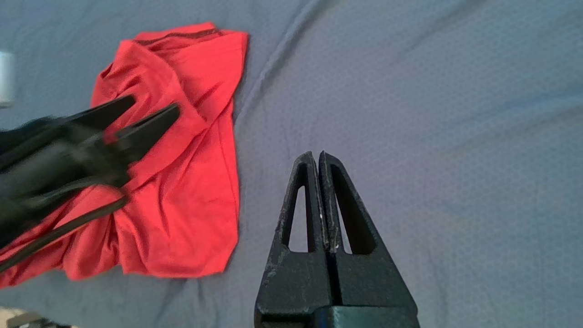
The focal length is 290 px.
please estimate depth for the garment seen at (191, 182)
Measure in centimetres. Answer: 32.3
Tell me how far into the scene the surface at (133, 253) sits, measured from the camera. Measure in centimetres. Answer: 33.7
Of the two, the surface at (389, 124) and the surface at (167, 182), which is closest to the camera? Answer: surface at (389, 124)
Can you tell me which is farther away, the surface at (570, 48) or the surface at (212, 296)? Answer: surface at (212, 296)
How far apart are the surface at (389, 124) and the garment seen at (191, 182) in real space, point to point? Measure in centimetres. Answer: 21.9
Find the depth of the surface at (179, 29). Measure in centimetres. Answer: 36.8
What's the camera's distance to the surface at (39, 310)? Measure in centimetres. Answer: 40.5
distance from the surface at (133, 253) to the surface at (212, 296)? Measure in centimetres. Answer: 10.8
